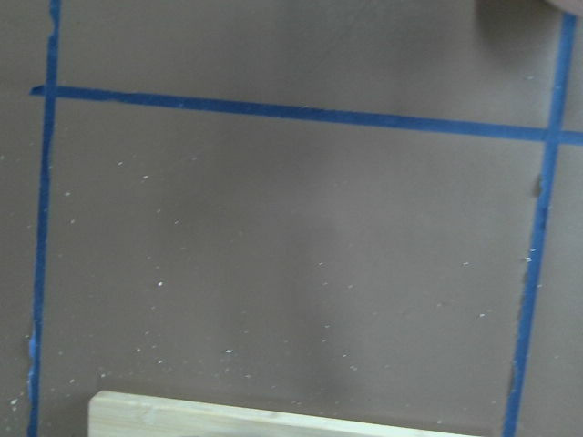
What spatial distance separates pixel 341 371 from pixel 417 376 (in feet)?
0.203

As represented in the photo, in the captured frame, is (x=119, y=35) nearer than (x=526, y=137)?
No

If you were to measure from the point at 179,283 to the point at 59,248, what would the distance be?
0.110 metres

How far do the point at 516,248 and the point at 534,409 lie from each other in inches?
5.14

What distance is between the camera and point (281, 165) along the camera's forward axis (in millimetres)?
340

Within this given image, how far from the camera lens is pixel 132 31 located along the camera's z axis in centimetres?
34.3

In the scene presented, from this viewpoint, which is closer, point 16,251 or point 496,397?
point 496,397

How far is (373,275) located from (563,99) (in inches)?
7.68

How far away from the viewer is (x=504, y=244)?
32.8 cm

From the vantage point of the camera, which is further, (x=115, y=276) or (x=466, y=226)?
(x=115, y=276)

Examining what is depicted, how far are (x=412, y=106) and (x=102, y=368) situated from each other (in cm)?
34.2

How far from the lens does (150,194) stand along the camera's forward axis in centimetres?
35.2

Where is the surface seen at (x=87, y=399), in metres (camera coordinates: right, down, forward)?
(-0.181, 0.161, 0.372)

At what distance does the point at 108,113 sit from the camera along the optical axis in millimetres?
350

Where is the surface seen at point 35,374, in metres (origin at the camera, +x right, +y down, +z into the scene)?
(-0.229, 0.141, 0.375)

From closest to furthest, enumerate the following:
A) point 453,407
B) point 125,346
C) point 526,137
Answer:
point 526,137 < point 453,407 < point 125,346

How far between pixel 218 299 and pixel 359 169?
0.159 meters

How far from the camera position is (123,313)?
14.27 inches

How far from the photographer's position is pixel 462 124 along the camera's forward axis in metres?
0.324

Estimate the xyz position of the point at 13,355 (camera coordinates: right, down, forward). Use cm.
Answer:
(-25.0, 12.4, 37.6)

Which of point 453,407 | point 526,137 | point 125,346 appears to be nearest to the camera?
point 526,137

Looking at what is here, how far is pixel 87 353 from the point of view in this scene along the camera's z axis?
0.369 meters

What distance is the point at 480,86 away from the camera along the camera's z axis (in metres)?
0.321
